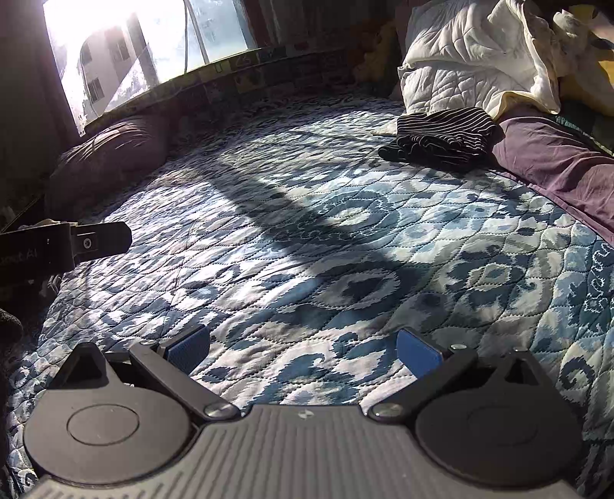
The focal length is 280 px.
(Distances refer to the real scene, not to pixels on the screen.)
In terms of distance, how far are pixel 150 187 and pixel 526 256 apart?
1073 millimetres

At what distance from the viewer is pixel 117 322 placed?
1.144 ft

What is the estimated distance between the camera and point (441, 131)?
1.653 ft

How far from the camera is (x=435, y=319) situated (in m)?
0.236

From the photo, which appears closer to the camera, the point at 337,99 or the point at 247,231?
the point at 247,231

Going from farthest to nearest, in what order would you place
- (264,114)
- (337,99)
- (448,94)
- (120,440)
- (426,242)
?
1. (264,114)
2. (337,99)
3. (448,94)
4. (426,242)
5. (120,440)

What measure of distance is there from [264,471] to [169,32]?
188.4cm

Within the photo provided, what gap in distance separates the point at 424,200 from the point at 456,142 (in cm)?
18.0

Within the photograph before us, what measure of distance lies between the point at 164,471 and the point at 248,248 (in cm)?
38.6

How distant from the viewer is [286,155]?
73.1 centimetres

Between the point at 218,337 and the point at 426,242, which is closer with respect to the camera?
the point at 218,337

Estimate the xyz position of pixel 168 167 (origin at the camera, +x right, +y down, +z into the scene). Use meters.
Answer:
(-0.574, -0.395, 1.090)

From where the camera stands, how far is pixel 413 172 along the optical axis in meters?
0.471

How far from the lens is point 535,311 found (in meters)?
0.200

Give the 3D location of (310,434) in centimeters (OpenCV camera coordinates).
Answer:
(0.2, 3.5, 4.9)

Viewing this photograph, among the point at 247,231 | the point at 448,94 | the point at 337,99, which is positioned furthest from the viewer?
the point at 337,99

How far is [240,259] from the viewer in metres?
0.390

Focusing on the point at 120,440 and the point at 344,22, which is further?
the point at 344,22

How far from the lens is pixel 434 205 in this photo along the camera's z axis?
15.21 inches

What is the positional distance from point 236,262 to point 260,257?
0.037 metres

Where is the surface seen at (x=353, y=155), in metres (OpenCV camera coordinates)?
(0.113, -0.229, 0.596)

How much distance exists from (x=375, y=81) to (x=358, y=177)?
3.805ft

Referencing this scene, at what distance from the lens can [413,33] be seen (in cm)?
63.9
